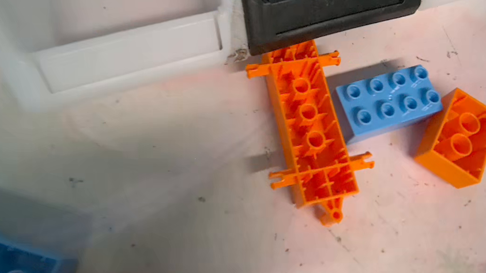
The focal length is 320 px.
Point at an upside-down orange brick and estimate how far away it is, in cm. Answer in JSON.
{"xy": [458, 136], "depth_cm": 19.1}
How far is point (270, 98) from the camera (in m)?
0.208
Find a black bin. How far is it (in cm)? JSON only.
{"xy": [330, 8], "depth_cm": 19.4}
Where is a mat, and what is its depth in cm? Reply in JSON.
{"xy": [164, 154], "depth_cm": 18.8}
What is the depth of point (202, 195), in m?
0.182
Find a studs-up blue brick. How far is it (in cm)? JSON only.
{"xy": [389, 101], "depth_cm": 19.8}
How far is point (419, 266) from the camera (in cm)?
18.3
